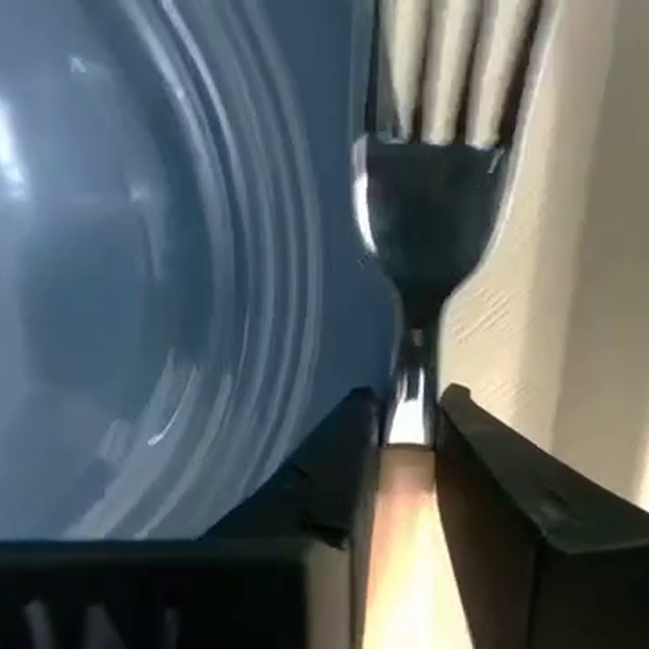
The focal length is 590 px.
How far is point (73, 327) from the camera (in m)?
0.167
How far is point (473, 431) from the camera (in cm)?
8.5
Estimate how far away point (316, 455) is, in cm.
7.7
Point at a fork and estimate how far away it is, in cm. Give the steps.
Location: (429, 163)
Opposite edges: (356, 200), (494, 229)
Apparent size = √((494 − 356)² + (229 − 200)²) = 141 px
Real size ≈ 2.4 cm
Distance from the camera = focal length × real size / apparent size = 590 × 2.4 / 141 = 10.0 cm
